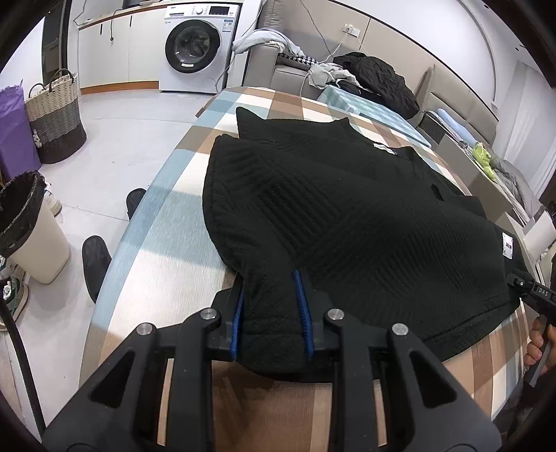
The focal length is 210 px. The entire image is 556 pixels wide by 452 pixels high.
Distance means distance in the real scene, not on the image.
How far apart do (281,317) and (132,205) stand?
2.804ft

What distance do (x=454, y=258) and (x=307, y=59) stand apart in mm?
1946

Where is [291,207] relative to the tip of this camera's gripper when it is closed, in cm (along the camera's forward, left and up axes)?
(2.0, -1.4, 4.2)

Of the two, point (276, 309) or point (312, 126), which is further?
point (312, 126)

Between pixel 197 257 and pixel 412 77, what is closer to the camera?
pixel 197 257

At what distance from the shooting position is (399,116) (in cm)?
136.7

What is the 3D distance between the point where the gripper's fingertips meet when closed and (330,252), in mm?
46

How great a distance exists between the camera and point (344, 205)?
15.4 centimetres

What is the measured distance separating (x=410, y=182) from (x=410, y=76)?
307.4 cm

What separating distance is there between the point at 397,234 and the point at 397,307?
60 millimetres

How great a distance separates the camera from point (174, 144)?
112.3 centimetres

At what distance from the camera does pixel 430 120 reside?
205.2cm

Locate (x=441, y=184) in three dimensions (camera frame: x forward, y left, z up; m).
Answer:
(0.337, -0.351, 0.067)

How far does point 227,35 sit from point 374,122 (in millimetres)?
1650

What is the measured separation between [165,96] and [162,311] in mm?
2137

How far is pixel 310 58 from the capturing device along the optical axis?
152.5cm

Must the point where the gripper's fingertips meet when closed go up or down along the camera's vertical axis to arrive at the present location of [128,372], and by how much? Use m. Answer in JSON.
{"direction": "down", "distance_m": 0.017}

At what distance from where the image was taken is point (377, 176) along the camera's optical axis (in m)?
0.26

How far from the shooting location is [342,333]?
0.06m

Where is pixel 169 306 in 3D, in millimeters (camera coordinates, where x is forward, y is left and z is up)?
(123, 69, -60)

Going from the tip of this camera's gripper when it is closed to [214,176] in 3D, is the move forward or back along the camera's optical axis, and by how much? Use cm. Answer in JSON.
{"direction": "forward", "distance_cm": 2.5}

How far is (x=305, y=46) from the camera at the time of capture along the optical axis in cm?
175.7

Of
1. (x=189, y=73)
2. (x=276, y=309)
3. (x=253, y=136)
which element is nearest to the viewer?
(x=276, y=309)

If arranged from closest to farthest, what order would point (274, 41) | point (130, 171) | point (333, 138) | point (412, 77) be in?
point (333, 138) → point (130, 171) → point (274, 41) → point (412, 77)

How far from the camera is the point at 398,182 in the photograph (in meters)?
0.27

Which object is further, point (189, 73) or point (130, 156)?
point (189, 73)

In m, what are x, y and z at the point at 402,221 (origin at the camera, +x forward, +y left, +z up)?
(0.159, -0.111, -0.004)
